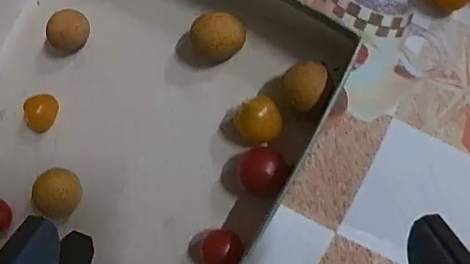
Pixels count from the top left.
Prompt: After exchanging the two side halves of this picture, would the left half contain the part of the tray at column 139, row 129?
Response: No.

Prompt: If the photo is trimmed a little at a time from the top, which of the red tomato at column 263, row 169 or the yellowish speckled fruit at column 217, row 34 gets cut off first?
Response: The yellowish speckled fruit.

